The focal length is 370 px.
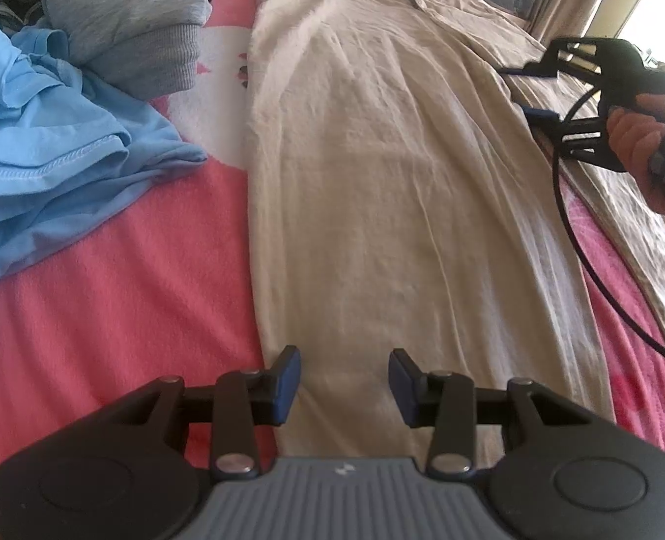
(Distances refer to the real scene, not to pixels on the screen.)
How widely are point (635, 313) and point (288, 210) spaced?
287 millimetres

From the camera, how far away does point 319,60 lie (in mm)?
278

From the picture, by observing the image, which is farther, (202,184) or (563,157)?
(563,157)

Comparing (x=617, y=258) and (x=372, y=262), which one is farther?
(x=617, y=258)

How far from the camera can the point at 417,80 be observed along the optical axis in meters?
0.292

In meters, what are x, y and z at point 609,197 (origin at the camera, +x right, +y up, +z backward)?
(0.264, 0.070, -0.273)

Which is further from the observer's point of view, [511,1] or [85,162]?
[511,1]

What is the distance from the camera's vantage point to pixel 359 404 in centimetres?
16.0

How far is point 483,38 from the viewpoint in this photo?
15.12 inches

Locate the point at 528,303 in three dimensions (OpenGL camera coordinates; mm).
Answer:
(124, -22, -209)

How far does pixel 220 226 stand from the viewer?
0.186 m

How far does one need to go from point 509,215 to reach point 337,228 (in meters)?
0.131

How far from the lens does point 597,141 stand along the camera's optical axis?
235mm

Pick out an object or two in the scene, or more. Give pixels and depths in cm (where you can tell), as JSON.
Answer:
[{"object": "pink blanket", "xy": [95, 279], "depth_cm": 15.4}, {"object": "crumpled blue shirt", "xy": [36, 146]}, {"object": "long beige garment", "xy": [390, 181], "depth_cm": 22.7}, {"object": "grey sweater", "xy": [134, 18], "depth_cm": 16.9}]

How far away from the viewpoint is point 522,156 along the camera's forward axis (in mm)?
277

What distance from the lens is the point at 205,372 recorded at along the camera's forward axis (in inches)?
5.87

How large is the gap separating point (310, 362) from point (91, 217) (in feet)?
0.445

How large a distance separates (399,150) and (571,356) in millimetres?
182
